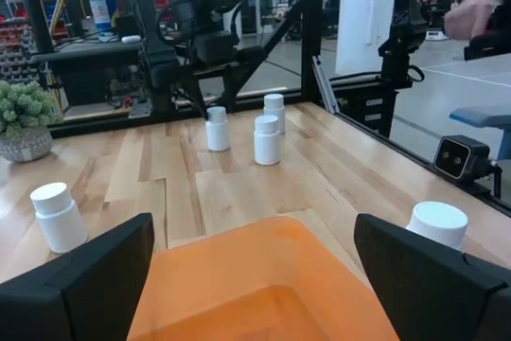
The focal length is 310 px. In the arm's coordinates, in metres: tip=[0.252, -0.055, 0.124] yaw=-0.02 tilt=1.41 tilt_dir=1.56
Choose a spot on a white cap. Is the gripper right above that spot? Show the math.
White cap: at (438, 221)
Going straight down, the gripper lands: below the image
Error right in the image ≈ 0.144 m
Error up in the image ≈ 0.099 m
Image right, in the arm's axes = (cos(yaw), sin(yaw)) = (cos(-0.02), sin(-0.02)) = (1.000, -0.020)
Image up, in the arm's axes = (-sin(yaw), cos(yaw)) = (0.020, 1.000)
Move = error right * image right + error up * image up = 0.144 * (1.000, -0.020) + 0.099 * (0.020, 1.000) = (0.146, 0.096) m
Goal = tip + move = (0.252, -0.055) + (0.146, 0.096) = (0.398, 0.041) m
Distance to move = sqrt(0.146^2 + 0.096^2) = 0.175 m
Lined up (within 0.02 m)? 0.175 >= 0.02, so no
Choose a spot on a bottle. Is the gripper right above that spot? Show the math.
Bottle: at (58, 214)
Going straight down, the gripper lands: below the image
Error right in the image ≈ -0.195 m
Error up in the image ≈ 0.171 m
Image right, in the arm's axes = (cos(yaw), sin(yaw)) = (cos(-0.02), sin(-0.02)) = (1.000, -0.020)
Image up, in the arm's axes = (-sin(yaw), cos(yaw)) = (0.020, 1.000)
Move = error right * image right + error up * image up = -0.195 * (1.000, -0.020) + 0.171 * (0.020, 1.000) = (-0.192, 0.175) m
Goal = tip + move = (0.252, -0.055) + (-0.192, 0.175) = (0.060, 0.120) m
Distance to move = sqrt((-0.192)^2 + 0.175^2) = 0.260 m
Lined up (within 0.02 m)? 0.260 >= 0.02, so no
